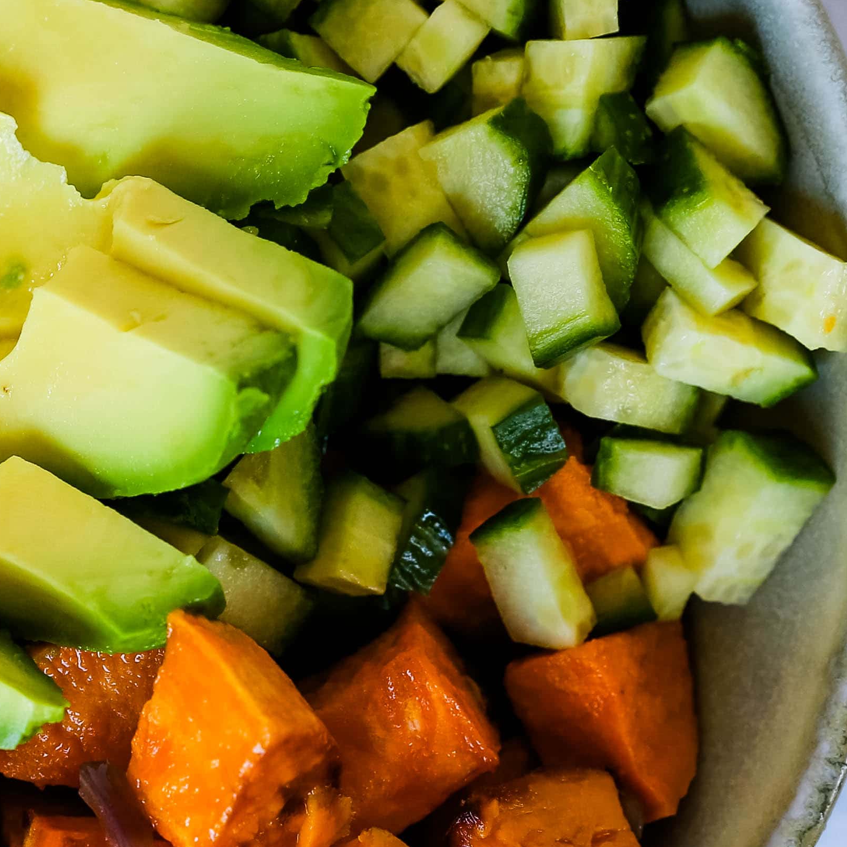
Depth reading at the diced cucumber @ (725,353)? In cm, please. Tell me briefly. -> 27.8 cm, roughly.
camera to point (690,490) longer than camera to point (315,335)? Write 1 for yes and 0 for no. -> 1
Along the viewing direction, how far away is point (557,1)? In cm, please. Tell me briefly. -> Somewhere near 28.8 cm.
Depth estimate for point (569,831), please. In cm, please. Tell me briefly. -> Roughly 27.5 cm from the viewpoint.
